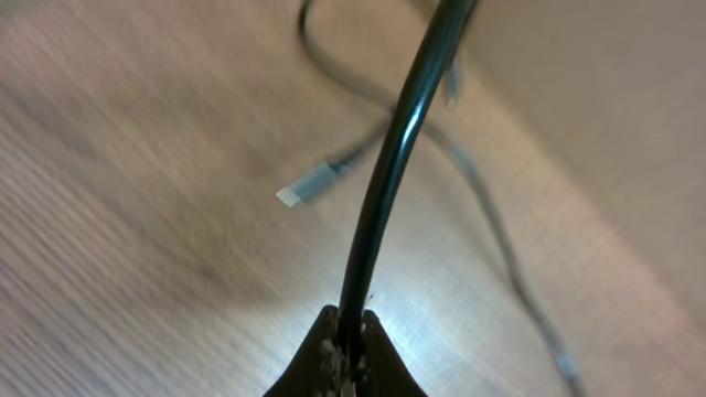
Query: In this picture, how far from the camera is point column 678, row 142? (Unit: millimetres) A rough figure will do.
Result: 224 mm
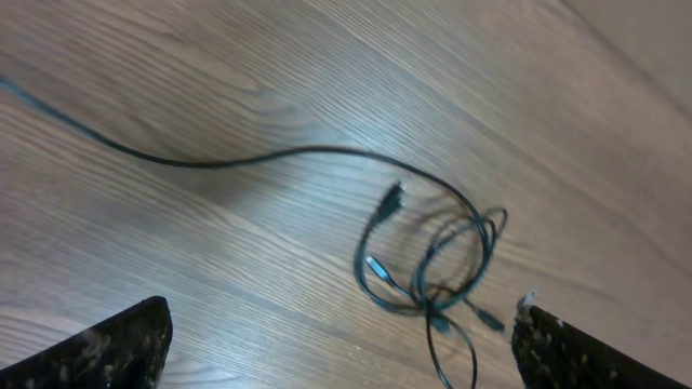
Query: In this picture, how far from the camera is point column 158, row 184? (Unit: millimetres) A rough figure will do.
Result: 330 mm
